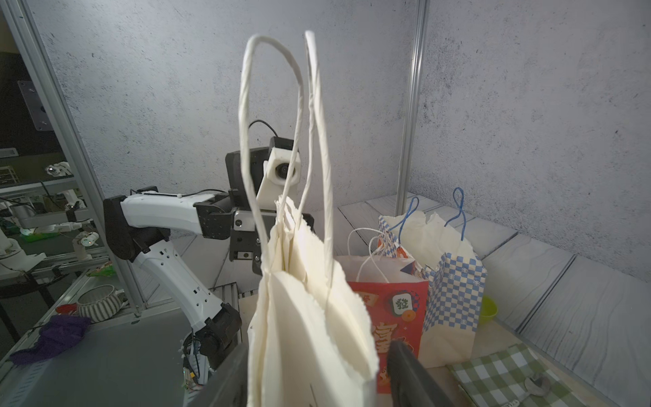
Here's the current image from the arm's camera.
Question: Exercise: find the lateral displacement from the fingertips to the red bag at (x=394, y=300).
Answer: Right by 0.131 m

Question: Along the approach direction, how far is the red bag past the fingertips?
Answer: Around 0.250 m

